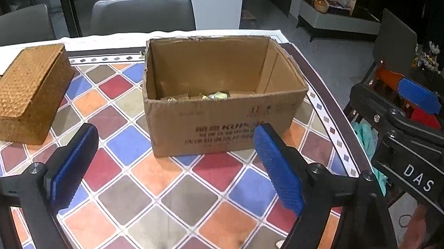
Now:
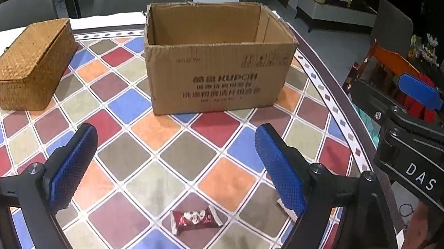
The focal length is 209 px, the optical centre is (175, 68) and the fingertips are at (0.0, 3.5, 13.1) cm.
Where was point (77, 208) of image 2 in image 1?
out of view
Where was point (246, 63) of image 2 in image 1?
[253, 113]
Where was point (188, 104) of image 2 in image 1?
[190, 149]
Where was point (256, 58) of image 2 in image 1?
[263, 108]
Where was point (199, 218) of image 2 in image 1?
out of view
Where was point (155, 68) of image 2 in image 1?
[155, 120]
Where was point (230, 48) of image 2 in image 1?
[236, 102]
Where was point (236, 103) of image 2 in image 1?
[240, 145]
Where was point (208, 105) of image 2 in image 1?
[211, 148]
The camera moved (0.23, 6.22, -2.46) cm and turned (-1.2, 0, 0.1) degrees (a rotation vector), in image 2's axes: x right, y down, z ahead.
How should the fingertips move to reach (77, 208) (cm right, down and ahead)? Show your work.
Match in image 1: out of view, so can't triangulate
Depth by eye ≈ 22.7 cm
Right of the camera ≈ -14.3 cm
Down from the camera ≈ 20.4 cm
From the fingertips = (right, down, depth) − fingertips = (-14.3, 20.4, 22.7) − (0.0, 3.5, 13.1) = (-14.3, 16.9, 9.6) cm
Between the fingers? no
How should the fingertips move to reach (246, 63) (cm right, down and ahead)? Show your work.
Match in image 1: (253, 113)
Lens distortion: too large to triangulate
Depth by eye ≈ 29.1 cm
Right of the camera ≈ 10.3 cm
Down from the camera ≈ -0.7 cm
From the fingertips = (right, down, depth) − fingertips = (10.3, -0.7, 29.1) − (0.0, 3.5, 13.1) = (10.3, -4.2, 16.0) cm
Between the fingers? no
